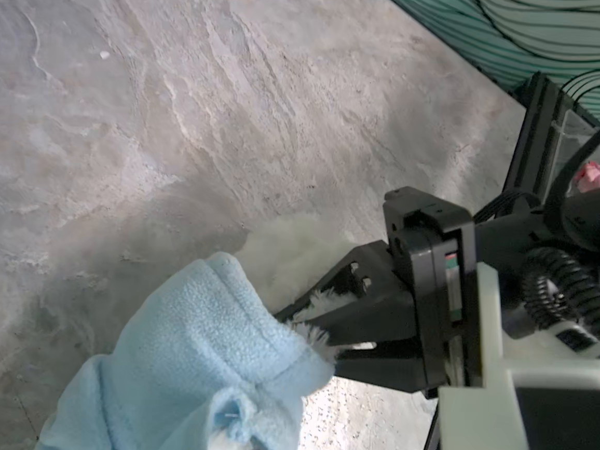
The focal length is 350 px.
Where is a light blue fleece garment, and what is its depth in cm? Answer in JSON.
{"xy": [206, 367], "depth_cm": 15.5}
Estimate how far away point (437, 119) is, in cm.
44.5
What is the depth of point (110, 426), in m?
0.17
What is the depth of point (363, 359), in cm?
16.5
